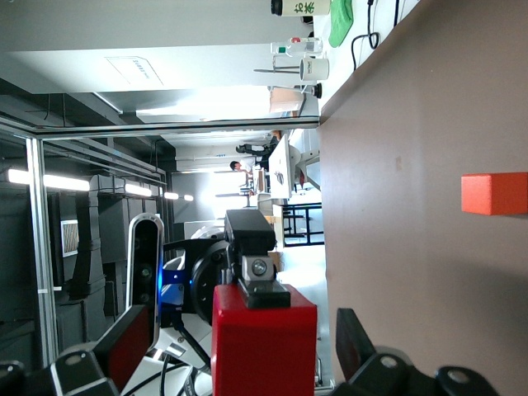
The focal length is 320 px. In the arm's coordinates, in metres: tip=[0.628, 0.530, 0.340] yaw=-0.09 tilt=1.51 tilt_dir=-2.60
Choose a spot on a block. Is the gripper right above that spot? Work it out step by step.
Block: pixel (264, 355)
Spot straight below the gripper: (244, 315)
Error right in the image ≈ 0.021 m
Error up in the image ≈ 0.000 m
Image right, in the arm's axes = (cos(yaw), sin(yaw)) = (cos(-0.09), sin(-0.09)) = (0.996, -0.090)
Image up, in the arm's axes = (-sin(yaw), cos(yaw)) = (0.090, 0.996)
Move = error right × image right + error up × image up = 0.021 × (0.996, -0.090) + 0.000 × (0.090, 0.996) = (0.021, -0.002) m
Target = tip + move = (0.628, 0.530) + (0.021, -0.002) = (0.649, 0.528) m
Distance to move = √(0.021² + (-0.002)²) = 0.021 m
Lined up (within 0.02 m)? 0.021 ≥ 0.02, so no
